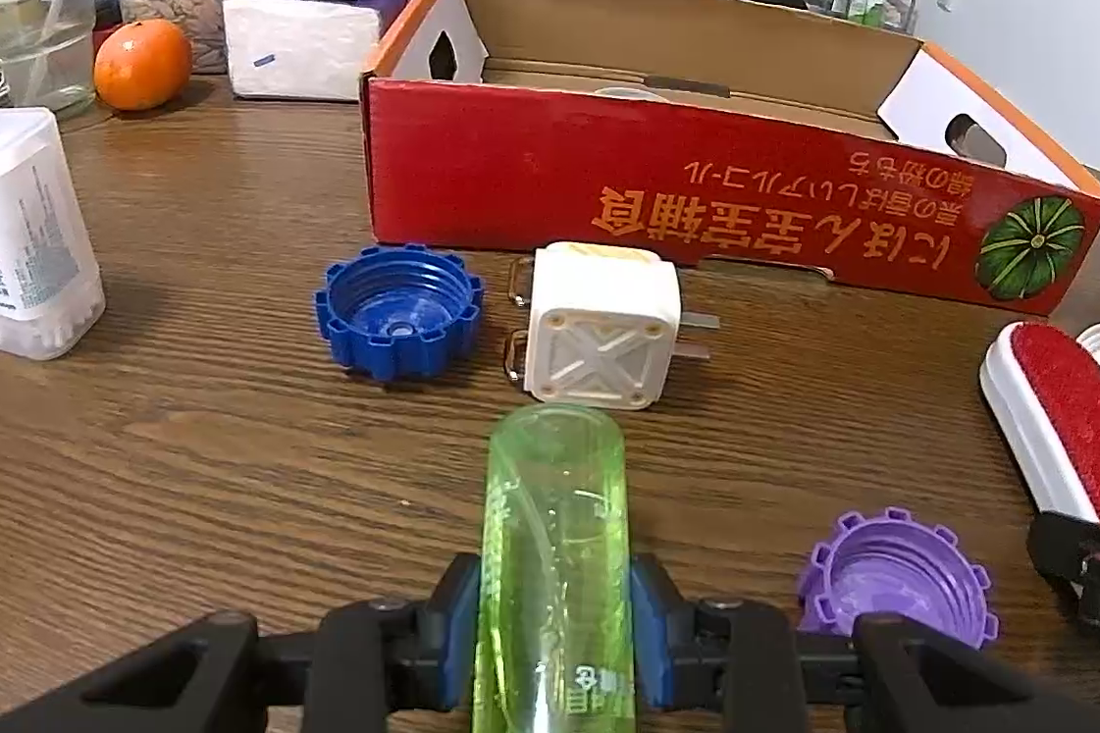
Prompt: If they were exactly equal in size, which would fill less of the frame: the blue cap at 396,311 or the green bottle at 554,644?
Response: the blue cap

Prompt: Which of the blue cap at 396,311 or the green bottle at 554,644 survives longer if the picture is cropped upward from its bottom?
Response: the blue cap

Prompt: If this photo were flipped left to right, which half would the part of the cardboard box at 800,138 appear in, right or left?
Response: left

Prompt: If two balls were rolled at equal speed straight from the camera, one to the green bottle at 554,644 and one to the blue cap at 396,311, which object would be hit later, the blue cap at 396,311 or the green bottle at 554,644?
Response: the blue cap

